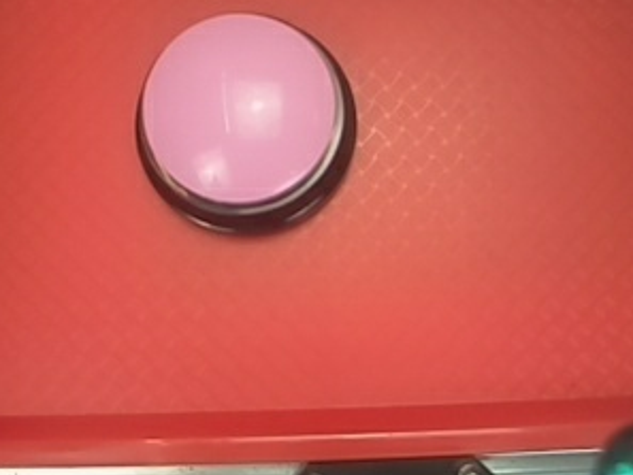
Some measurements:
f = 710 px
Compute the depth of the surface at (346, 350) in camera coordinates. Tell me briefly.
About 290mm from the camera.

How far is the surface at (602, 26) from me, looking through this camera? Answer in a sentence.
That's 307mm.

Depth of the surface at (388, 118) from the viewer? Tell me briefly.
Maybe 303mm.

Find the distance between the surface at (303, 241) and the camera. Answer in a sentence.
The depth is 296mm.

